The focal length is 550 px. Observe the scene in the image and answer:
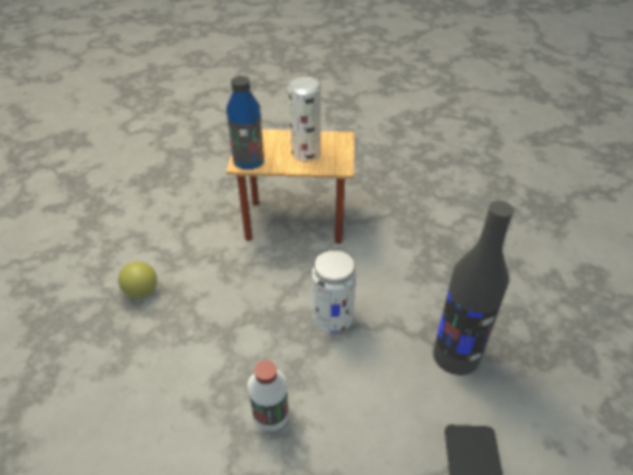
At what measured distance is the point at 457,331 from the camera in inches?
30.75

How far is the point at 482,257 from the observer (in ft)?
2.32

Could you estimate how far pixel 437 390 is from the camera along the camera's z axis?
82.3 cm

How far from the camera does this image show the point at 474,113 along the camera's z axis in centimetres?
143.5

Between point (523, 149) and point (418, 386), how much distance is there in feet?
2.39

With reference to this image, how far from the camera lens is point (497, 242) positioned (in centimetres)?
68.7

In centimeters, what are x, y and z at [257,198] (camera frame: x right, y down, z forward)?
(-12.0, -7.8, 114.8)

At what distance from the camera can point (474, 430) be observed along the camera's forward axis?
764 millimetres

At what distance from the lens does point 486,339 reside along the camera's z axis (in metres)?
0.80

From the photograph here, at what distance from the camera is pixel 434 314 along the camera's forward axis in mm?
935

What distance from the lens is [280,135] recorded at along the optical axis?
1.05 meters

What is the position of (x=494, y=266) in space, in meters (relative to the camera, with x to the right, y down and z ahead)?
(0.230, 0.038, 0.707)

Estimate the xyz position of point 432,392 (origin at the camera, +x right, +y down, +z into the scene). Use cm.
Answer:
(17.7, 23.5, 82.1)
